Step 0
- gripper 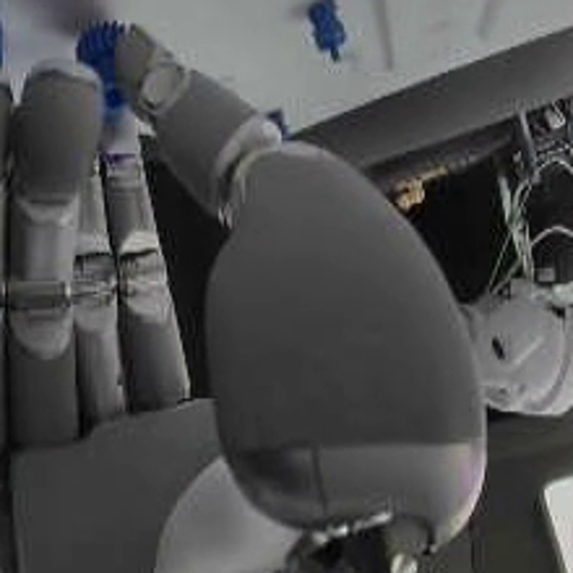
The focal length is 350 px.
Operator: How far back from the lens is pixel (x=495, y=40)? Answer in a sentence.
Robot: Pixel (x=495, y=40) sits about 8.3 in away.
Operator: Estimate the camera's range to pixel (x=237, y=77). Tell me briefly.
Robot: Maybe 6.8 in.
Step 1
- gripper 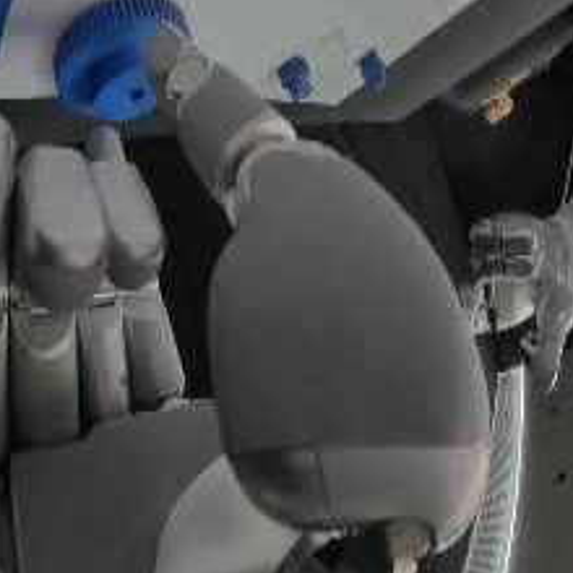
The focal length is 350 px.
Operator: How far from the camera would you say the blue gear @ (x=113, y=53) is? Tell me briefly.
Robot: Roughly 4.1 in.
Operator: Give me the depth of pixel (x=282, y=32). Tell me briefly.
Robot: Around 7.0 in.
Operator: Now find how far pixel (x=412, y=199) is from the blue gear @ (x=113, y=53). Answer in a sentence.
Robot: I get 77.6 in.
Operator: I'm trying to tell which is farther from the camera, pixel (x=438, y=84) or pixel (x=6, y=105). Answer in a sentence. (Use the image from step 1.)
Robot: That's pixel (x=438, y=84).
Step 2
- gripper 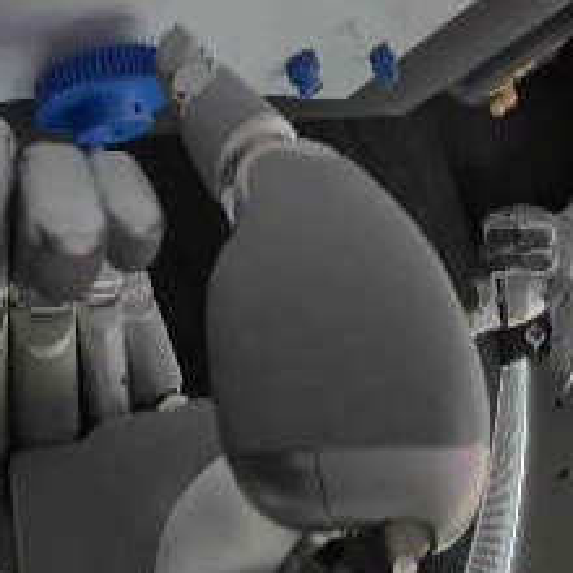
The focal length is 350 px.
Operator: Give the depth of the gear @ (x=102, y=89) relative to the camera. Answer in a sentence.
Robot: The camera is 4.3 in from the gear @ (x=102, y=89).
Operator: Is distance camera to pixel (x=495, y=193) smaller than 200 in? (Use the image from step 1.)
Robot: yep
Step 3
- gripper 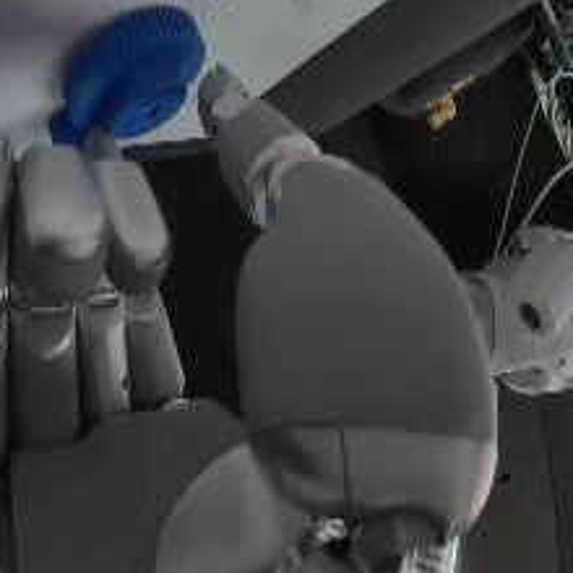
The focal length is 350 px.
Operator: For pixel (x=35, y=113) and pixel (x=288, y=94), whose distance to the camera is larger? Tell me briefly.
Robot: Farther: pixel (x=288, y=94)
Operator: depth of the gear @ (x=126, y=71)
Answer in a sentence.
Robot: It's 4.0 in away.
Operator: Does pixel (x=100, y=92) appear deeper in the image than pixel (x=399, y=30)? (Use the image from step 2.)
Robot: nope
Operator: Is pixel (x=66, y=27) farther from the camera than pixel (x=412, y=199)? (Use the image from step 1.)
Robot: nope
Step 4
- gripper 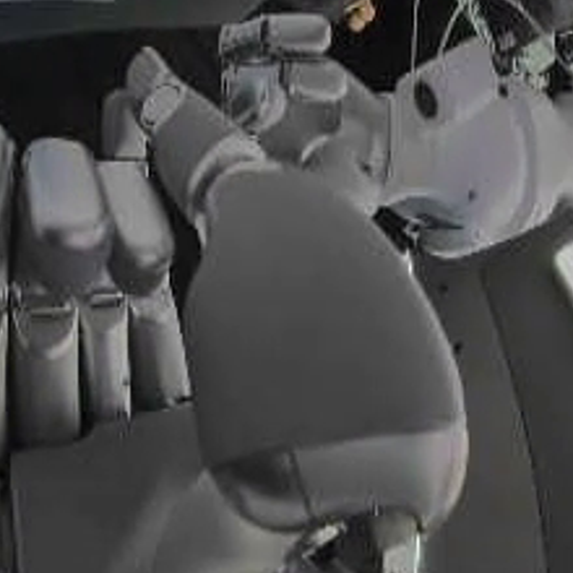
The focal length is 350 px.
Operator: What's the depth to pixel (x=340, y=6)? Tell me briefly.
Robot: 48.4 in, roughly.
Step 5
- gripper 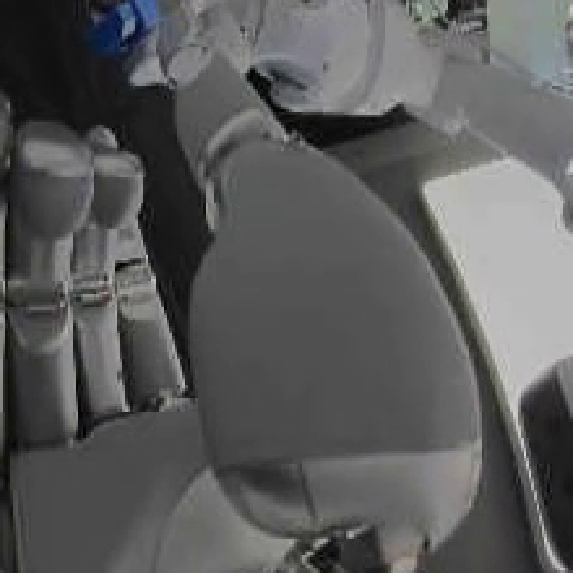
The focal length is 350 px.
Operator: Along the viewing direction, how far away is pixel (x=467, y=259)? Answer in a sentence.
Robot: I'd estimate 75.3 in.
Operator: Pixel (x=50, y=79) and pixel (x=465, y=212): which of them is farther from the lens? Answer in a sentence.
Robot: Pixel (x=465, y=212) is further away.
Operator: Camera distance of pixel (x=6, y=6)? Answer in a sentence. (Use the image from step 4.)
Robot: It's roughly 6.4 in from the lens.
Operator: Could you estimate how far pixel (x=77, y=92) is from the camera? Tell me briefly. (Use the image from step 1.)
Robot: About 4.4 in from the camera.
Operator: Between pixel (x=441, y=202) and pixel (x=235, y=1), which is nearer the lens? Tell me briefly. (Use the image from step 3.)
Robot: Going with pixel (x=235, y=1).
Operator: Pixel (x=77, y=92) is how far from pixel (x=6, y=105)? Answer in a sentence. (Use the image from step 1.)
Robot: They're about 2.0 in apart.
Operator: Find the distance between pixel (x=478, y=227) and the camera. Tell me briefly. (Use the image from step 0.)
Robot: Roughly 97.2 in.
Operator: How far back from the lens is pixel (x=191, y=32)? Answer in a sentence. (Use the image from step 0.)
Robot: It's roughly 4.8 in from the lens.
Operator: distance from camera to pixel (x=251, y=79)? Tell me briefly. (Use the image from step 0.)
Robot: About 7.1 in.
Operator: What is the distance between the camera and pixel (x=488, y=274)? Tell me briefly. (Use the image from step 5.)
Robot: 71.5 in or so.
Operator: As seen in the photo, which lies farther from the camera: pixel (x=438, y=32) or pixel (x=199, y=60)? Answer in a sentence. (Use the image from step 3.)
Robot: It's pixel (x=438, y=32).
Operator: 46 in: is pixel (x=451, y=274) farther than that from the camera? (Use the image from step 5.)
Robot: yep
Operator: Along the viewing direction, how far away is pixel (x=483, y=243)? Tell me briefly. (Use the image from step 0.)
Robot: About 97.5 in.
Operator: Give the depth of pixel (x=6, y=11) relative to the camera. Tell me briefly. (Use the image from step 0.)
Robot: Looks like 2.8 in.
